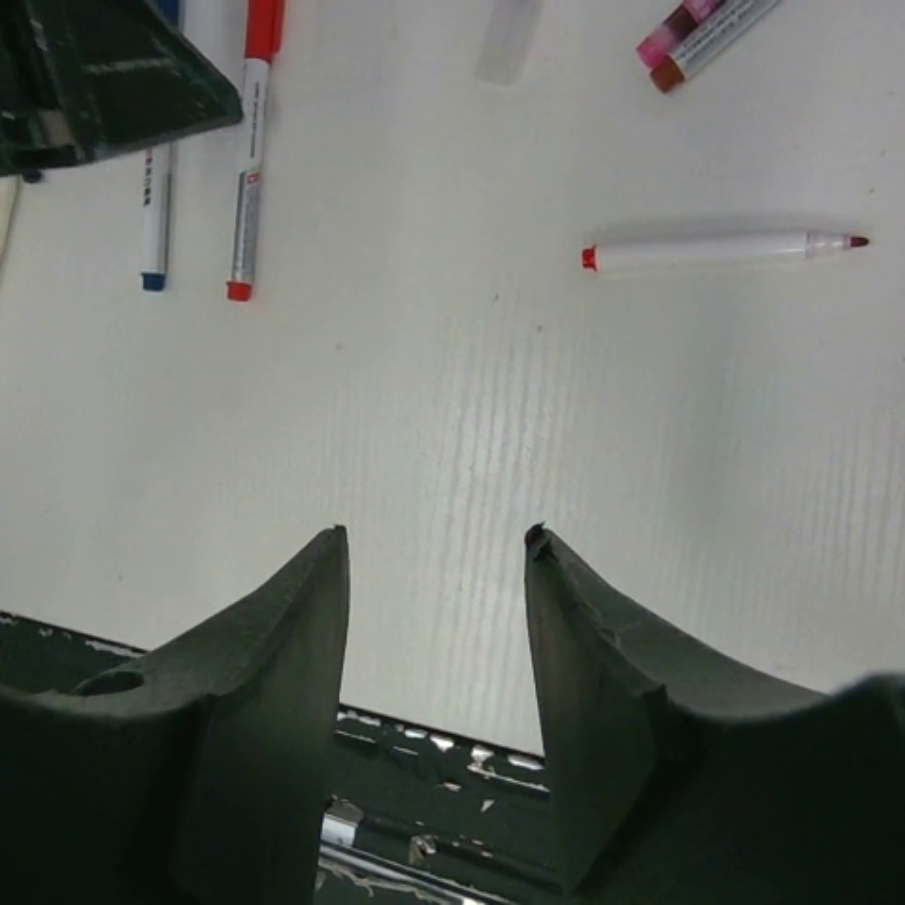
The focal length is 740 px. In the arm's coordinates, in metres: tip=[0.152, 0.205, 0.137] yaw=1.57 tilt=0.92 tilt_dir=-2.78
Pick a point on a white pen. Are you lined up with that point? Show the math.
White pen: at (749, 246)
Spot straight below the gripper: (589, 485)
Error right in the image ≈ 0.052 m
Error up in the image ≈ 0.080 m
Image right, in the arm's axes = (cos(yaw), sin(yaw)) = (cos(1.57), sin(1.57)) = (0.001, 1.000)
Image up, in the arm's axes = (-sin(yaw), cos(yaw)) = (-1.000, 0.001)
Move = error right × image right + error up × image up = 0.052 × (0.001, 1.000) + 0.080 × (-1.000, 0.001) = (-0.080, 0.052) m
Goal = tip + move = (0.152, 0.205) + (-0.080, 0.052) = (0.072, 0.257) m
Distance to move = √((-0.080)² + 0.052²) = 0.095 m
Lined up (within 0.02 m)? 0.095 ≥ 0.02, so no
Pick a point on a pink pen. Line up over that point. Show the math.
Pink pen: at (668, 36)
Spot straight below the gripper: (589, 485)
Error right in the image ≈ 0.026 m
Error up in the image ≈ 0.151 m
Image right, in the arm's axes = (cos(yaw), sin(yaw)) = (cos(1.57), sin(1.57)) = (0.001, 1.000)
Image up, in the arm's axes = (-sin(yaw), cos(yaw)) = (-1.000, 0.001)
Move = error right × image right + error up × image up = 0.026 × (0.001, 1.000) + 0.151 × (-1.000, 0.001) = (-0.151, 0.026) m
Goal = tip + move = (0.152, 0.205) + (-0.151, 0.026) = (0.001, 0.231) m
Distance to move = √((-0.151)² + 0.026²) = 0.153 m
Already lined up (within 0.02 m)? 0.153 ≥ 0.02, so no
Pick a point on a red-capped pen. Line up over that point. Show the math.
Red-capped pen: at (263, 42)
Spot straight below the gripper: (589, 485)
Error right in the image ≈ -0.135 m
Error up in the image ≈ 0.179 m
Image right, in the arm's axes = (cos(yaw), sin(yaw)) = (cos(1.57), sin(1.57)) = (0.001, 1.000)
Image up, in the arm's axes = (-sin(yaw), cos(yaw)) = (-1.000, 0.001)
Move = error right × image right + error up × image up = -0.135 × (0.001, 1.000) + 0.179 × (-1.000, 0.001) = (-0.179, -0.135) m
Goal = tip + move = (0.152, 0.205) + (-0.179, -0.135) = (-0.027, 0.070) m
Distance to move = √((-0.179)² + (-0.135)²) = 0.224 m
Already lined up (within 0.02 m)? 0.224 ≥ 0.02, so no
